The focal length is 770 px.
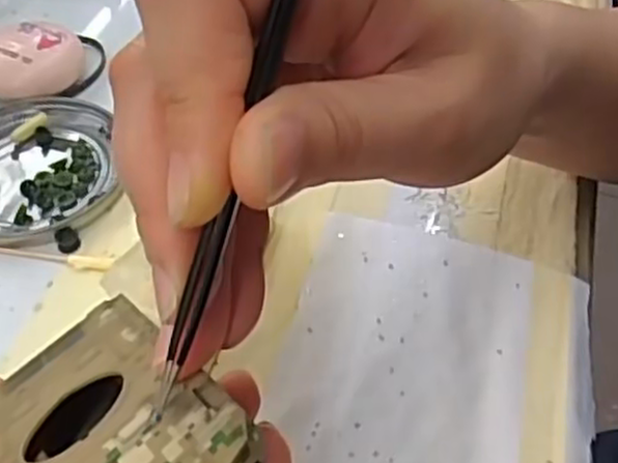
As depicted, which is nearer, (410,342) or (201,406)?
(201,406)

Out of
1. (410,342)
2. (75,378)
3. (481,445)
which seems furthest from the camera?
(410,342)

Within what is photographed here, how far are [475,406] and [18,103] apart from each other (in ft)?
0.778

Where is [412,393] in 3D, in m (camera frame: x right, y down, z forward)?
(0.036, 0.055, 0.272)

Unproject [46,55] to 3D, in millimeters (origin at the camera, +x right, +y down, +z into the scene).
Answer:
(-119, -81, 355)

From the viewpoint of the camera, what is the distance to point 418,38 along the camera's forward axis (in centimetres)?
15.9

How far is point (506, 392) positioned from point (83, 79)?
0.238 meters

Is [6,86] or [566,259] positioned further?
[6,86]

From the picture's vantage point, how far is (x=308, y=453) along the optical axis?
259 millimetres

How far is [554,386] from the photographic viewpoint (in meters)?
0.274

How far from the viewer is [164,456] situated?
0.478ft

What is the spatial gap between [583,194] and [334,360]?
129 mm

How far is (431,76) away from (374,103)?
0.018 metres

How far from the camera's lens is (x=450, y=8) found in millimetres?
161

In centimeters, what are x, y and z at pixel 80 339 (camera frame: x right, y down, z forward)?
(-5.7, 2.7, 20.4)

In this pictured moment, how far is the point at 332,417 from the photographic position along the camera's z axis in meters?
0.266

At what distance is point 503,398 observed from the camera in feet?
0.884

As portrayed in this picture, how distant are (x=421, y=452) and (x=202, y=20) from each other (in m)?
0.178

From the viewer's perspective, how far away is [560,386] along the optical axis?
0.274m

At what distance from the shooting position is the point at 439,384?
274 mm

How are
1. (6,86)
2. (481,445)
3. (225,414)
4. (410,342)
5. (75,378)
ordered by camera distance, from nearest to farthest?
(225,414) < (75,378) < (481,445) < (410,342) < (6,86)

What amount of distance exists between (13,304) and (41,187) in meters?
0.054

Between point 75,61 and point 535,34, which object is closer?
point 535,34
